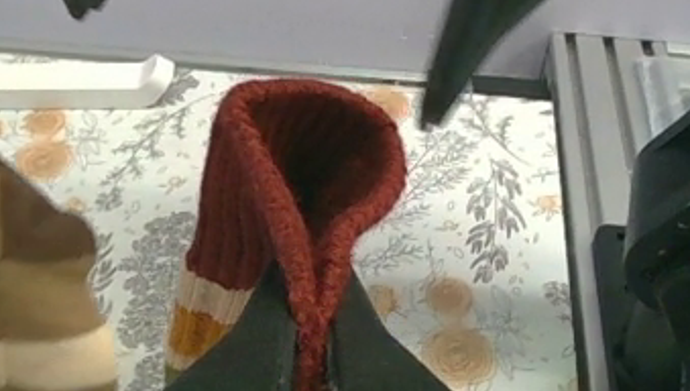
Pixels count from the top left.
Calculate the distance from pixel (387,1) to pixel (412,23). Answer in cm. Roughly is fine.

Roughly 3 cm.

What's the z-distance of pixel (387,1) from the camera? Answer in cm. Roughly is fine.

Maybe 69 cm.

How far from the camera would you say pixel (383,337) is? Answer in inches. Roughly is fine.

It's about 4 in away.

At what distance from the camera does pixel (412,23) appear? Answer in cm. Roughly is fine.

70 cm or so.

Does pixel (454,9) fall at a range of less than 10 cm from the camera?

No

